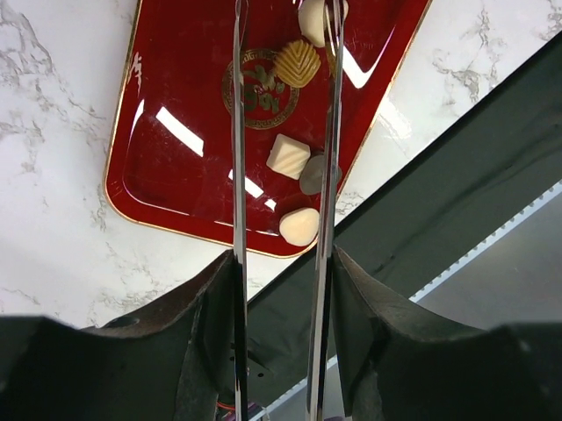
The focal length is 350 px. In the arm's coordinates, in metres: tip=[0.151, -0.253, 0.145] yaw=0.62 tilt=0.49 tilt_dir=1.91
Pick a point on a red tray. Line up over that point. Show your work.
Red tray: pixel (169, 181)
Spot straight below the gripper: (259, 168)
Error right in the picture ≈ -0.070 m
Error up in the picture ≈ -0.007 m
Picture right, in the arm's axes = (cos(yaw), sin(yaw)) = (cos(0.62), sin(0.62)) = (0.814, 0.581)
Picture up, in the arm's axes = (-sin(yaw), cos(yaw)) = (-0.581, 0.814)
Move = error right × picture right + error up × picture up = -0.070 × (0.814, 0.581) + (-0.007) × (-0.581, 0.814) = (-0.053, -0.046) m
New position = tip + move = (0.151, -0.253) + (-0.053, -0.046) = (0.098, -0.299) m
Length of the move = √((-0.053)² + (-0.046)²) = 0.070 m
Lined up to begin with (within 0.02 m)? 0.070 ≥ 0.02, so no
